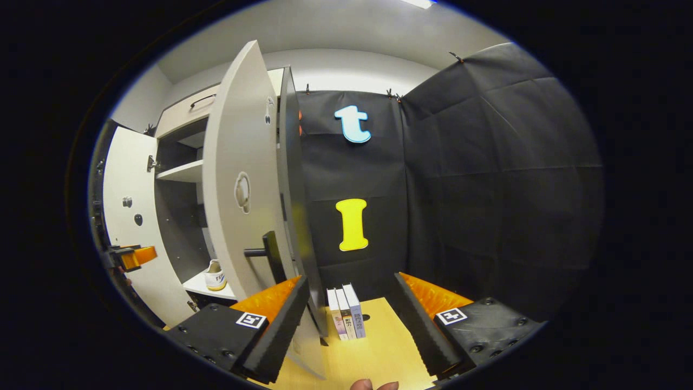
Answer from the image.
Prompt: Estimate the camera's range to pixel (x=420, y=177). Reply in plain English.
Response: About 92.2 centimetres.

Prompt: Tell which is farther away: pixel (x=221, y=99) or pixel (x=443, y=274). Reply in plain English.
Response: The farther one is pixel (x=443, y=274).

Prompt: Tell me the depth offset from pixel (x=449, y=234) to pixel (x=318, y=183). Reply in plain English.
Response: by 18.2 centimetres

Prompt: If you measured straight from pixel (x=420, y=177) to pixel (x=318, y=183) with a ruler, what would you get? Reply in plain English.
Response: ~57.9 centimetres

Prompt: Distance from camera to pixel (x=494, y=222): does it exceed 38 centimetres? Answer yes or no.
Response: yes

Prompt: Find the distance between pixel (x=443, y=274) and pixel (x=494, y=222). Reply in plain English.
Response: It comes to 44.7 centimetres.

